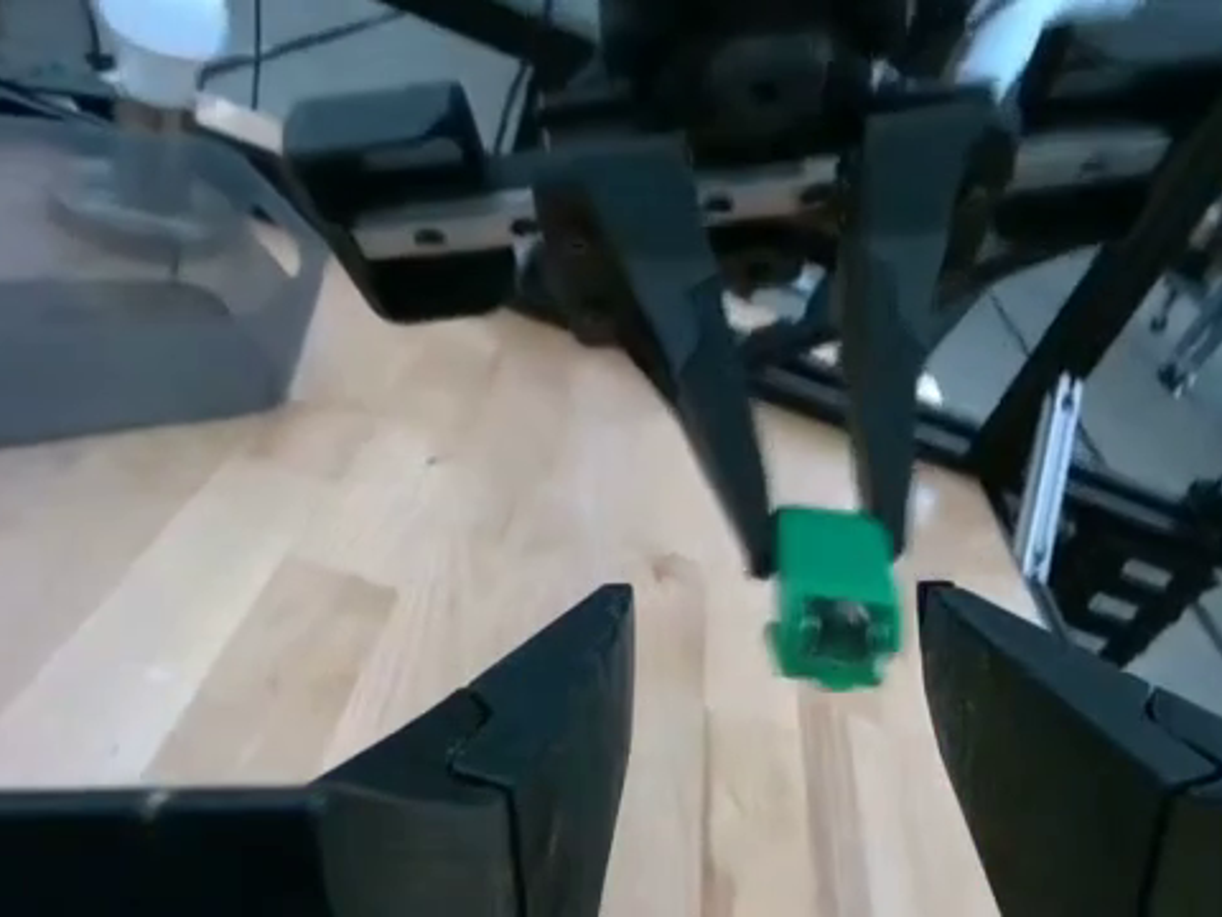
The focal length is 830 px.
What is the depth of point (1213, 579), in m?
0.694
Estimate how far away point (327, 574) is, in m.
0.341
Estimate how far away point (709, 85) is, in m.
0.161
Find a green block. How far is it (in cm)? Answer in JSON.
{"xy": [833, 632], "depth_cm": 11.7}
